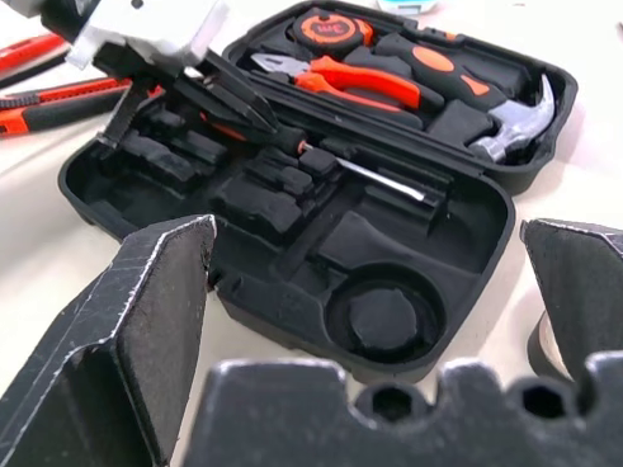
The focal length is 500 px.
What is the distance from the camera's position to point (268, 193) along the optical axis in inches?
11.15

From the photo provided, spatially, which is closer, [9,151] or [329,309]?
[329,309]

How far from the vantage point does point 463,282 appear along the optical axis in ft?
0.784

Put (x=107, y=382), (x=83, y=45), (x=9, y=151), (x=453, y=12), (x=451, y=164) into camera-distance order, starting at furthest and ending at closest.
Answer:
(x=453, y=12) → (x=9, y=151) → (x=451, y=164) → (x=83, y=45) → (x=107, y=382)

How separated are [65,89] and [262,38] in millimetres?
154

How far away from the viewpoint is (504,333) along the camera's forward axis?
0.248 metres

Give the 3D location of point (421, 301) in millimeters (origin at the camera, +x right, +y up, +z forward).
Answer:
(55, -33, 242)

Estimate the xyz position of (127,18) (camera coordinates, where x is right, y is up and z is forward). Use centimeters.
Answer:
(-8.4, 9.9, 22.9)

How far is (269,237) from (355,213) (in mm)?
49

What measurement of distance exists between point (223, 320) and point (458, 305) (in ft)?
0.384

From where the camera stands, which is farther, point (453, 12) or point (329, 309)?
point (453, 12)

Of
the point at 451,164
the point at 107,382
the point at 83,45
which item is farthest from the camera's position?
the point at 451,164

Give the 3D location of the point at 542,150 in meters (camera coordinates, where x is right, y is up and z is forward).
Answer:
(0.144, 0.052, 0.300)

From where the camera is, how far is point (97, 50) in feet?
0.801

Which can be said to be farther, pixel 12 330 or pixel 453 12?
pixel 453 12

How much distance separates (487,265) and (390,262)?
0.048 metres

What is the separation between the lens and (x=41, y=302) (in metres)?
0.267

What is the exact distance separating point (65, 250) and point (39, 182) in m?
0.067

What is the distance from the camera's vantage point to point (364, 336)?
0.229 metres

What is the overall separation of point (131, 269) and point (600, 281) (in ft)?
0.224

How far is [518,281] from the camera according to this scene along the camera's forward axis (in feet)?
0.877

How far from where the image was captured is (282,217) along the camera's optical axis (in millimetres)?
274

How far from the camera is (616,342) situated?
69 millimetres
